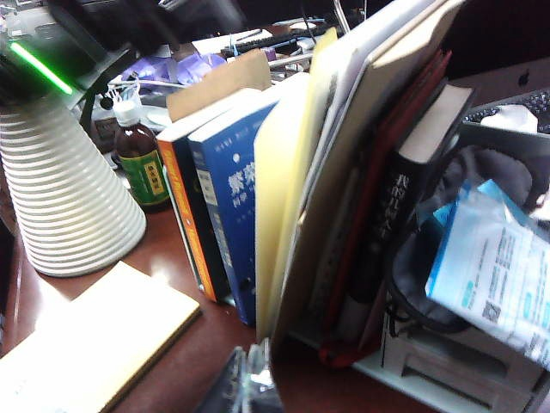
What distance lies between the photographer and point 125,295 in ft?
1.595

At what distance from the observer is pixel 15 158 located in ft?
1.553

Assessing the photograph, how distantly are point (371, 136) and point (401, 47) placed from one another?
99 mm

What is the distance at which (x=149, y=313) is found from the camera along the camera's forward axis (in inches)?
18.16

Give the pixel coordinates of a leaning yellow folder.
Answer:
(289,188)

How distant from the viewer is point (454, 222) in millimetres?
273

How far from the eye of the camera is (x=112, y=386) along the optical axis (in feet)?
1.288

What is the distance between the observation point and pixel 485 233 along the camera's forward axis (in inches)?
10.72

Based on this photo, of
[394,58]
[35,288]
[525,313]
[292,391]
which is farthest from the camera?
[35,288]

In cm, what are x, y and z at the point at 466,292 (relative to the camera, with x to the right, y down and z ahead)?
(11.9, 5.6, 25.1)

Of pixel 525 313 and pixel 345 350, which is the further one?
pixel 345 350

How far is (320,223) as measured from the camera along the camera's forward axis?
0.304 m

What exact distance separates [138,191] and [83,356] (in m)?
0.272

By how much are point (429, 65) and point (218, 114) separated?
0.654 feet

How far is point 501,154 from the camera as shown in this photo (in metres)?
0.356

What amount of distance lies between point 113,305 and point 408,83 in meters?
0.409

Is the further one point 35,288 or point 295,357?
point 35,288

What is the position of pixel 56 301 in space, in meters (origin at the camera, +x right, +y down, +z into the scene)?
(-0.288, 0.124, 0.506)
